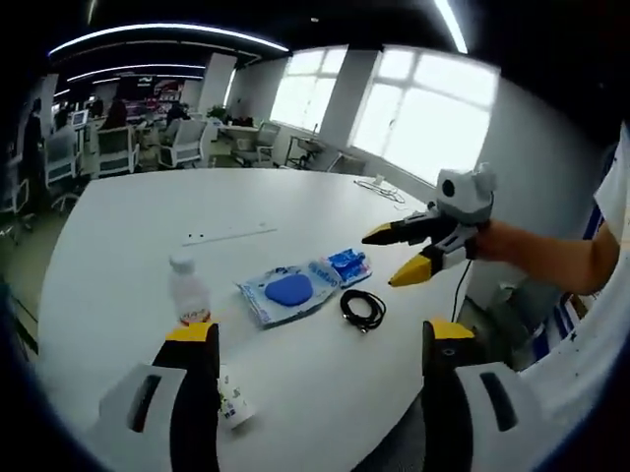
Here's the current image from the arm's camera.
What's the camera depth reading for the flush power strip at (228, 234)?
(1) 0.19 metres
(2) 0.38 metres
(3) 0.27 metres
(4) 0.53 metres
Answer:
4
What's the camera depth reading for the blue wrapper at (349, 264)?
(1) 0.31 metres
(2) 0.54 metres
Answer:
2
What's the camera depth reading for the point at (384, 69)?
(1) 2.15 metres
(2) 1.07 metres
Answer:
1
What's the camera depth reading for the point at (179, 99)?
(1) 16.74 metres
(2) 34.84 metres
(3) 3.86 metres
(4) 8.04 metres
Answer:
3
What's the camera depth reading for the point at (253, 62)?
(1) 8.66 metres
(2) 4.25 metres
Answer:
2
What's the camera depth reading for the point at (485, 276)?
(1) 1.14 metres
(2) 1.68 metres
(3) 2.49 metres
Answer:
2
